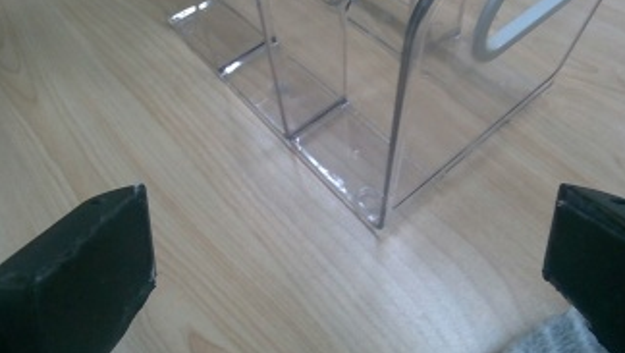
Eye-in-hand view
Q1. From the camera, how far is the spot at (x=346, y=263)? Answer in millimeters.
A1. 215 mm, roughly.

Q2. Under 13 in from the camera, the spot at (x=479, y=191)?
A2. Yes.

